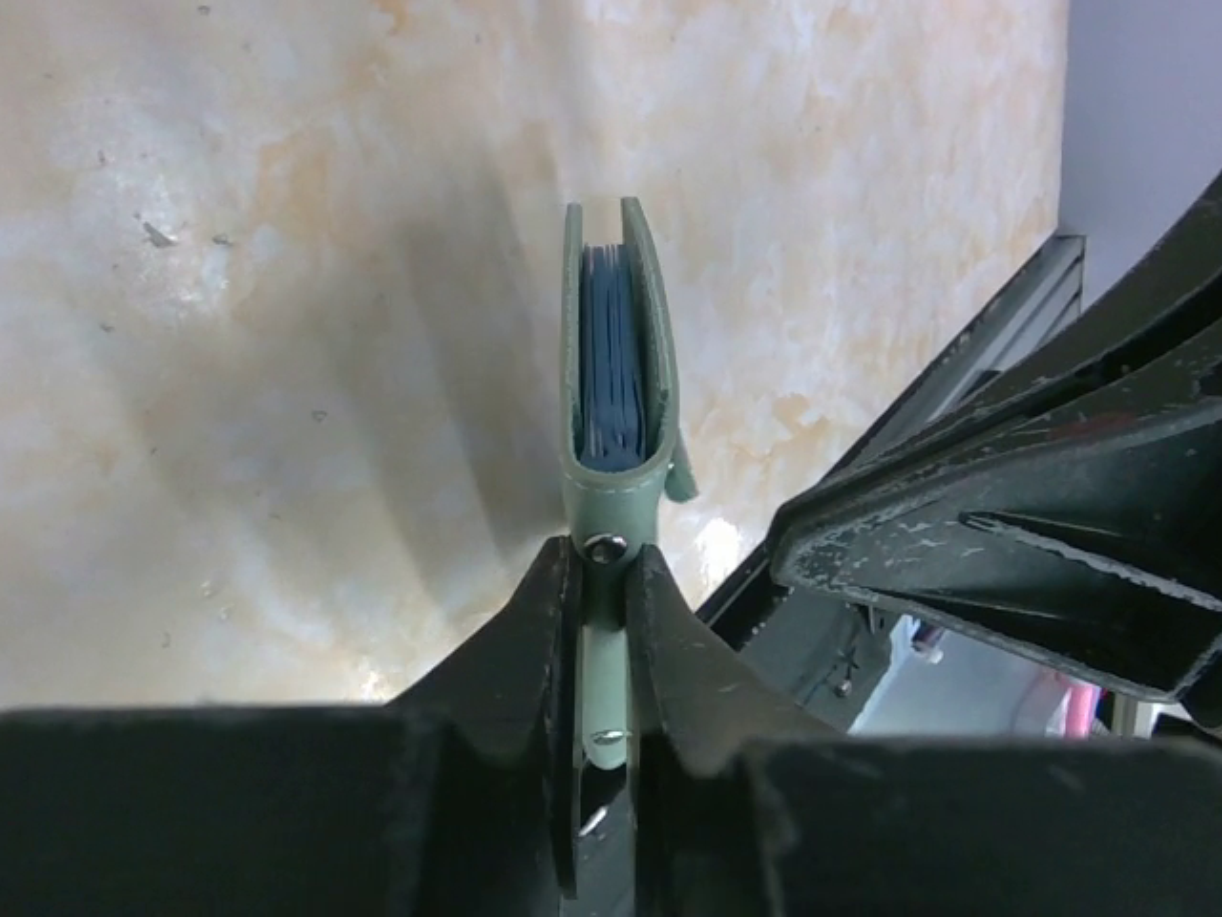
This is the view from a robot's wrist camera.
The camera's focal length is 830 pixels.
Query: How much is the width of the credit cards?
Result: 0.010m
